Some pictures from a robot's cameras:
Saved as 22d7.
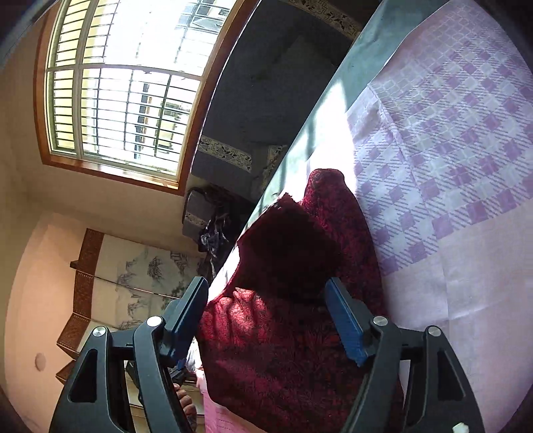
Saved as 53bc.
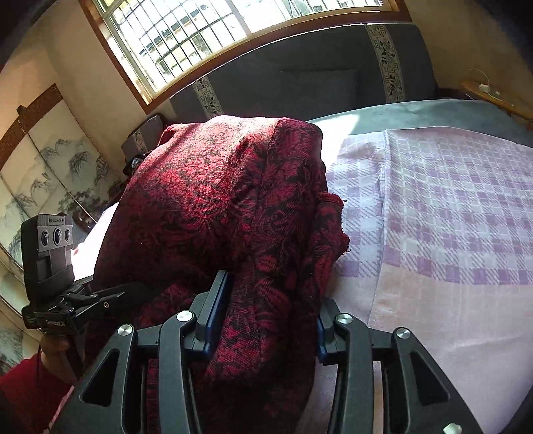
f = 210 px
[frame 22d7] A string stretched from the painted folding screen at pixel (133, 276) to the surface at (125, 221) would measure 56.7 cm.
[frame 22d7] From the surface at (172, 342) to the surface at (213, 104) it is 117.3 cm.
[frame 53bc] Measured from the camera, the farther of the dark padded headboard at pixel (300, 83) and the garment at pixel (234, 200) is the dark padded headboard.
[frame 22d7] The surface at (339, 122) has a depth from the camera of 23.4 cm.
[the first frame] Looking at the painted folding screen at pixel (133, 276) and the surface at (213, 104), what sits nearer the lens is the surface at (213, 104).
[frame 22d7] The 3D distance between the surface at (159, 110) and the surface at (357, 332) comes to 176.2 cm.
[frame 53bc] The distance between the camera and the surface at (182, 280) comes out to 13.6 cm.
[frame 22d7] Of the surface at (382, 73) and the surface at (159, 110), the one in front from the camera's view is the surface at (382, 73).
